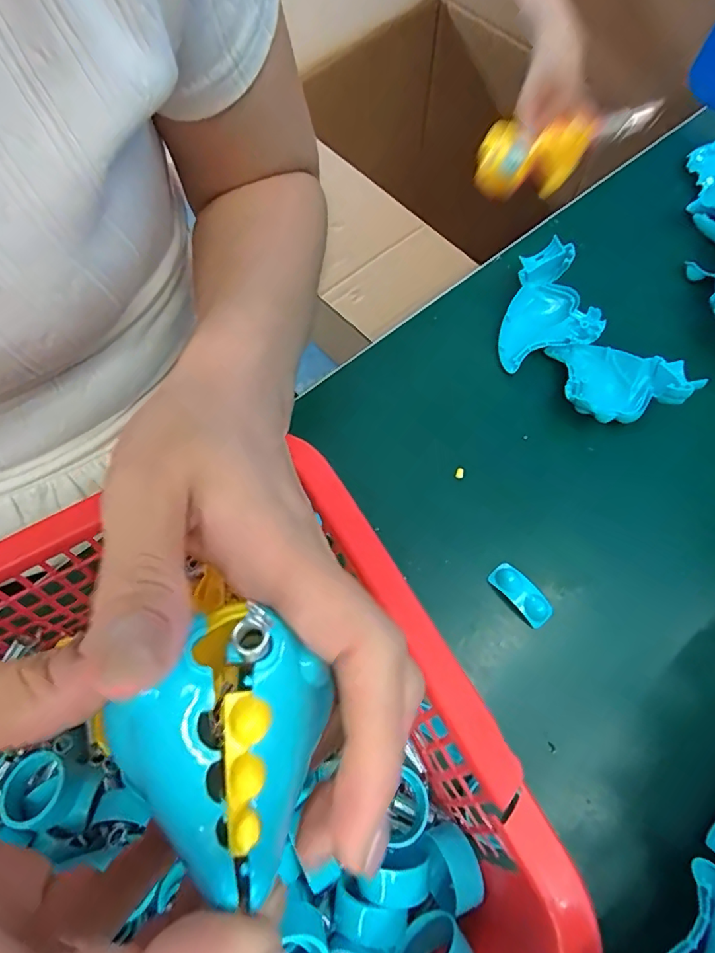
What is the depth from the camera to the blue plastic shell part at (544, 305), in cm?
30.1
